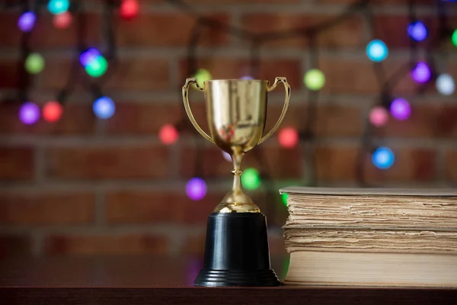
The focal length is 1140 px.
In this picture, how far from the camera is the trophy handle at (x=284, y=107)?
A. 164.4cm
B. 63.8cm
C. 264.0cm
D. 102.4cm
D
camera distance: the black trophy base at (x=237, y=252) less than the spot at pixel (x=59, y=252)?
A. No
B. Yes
B
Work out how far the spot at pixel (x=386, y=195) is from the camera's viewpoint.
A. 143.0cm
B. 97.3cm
B
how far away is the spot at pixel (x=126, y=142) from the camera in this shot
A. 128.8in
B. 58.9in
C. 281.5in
B
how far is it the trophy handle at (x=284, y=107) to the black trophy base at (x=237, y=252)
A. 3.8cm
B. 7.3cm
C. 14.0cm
C
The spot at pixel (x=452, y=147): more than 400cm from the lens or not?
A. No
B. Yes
A
